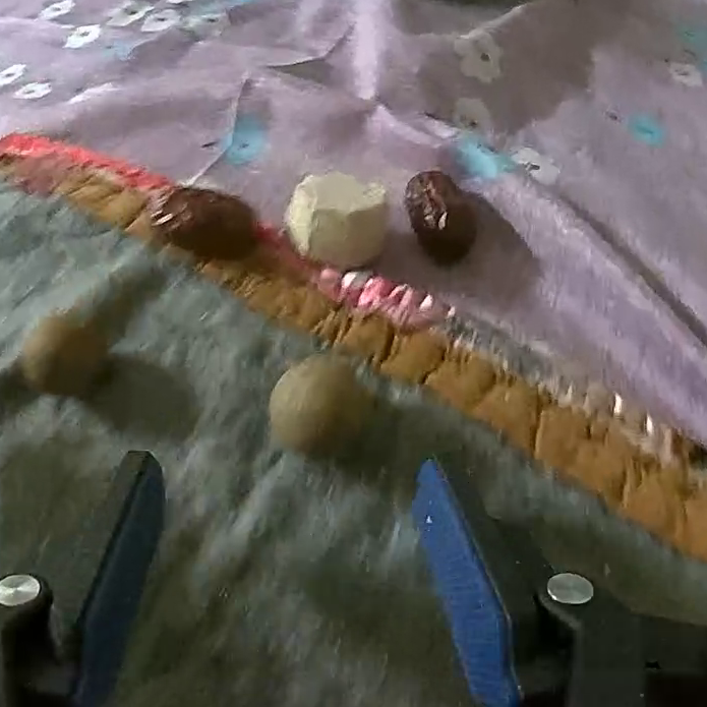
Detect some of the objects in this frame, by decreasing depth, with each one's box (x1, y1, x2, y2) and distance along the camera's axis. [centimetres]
1. dried red date: [149, 186, 256, 259], 16.7 cm
2. dried red date: [404, 170, 477, 264], 16.5 cm
3. brown round ball: [19, 312, 109, 396], 14.9 cm
4. brown round ball: [269, 353, 369, 455], 12.6 cm

